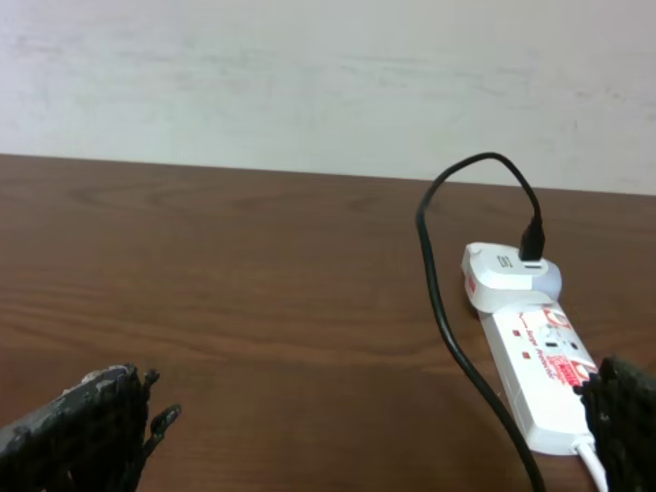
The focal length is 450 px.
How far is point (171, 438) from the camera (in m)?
0.267
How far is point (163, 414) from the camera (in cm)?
26.3
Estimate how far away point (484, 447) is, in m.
0.274
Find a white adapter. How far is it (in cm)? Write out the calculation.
Pixel: (544, 361)
Opposite edges: (499, 245), (577, 452)
Apparent size = √((577 - 499)² + (452 - 245)²) = 221 px
True size ≈ 15.9 cm
Distance = focal length × true size / apparent size = 450 × 15.9 / 221 = 32.4 cm
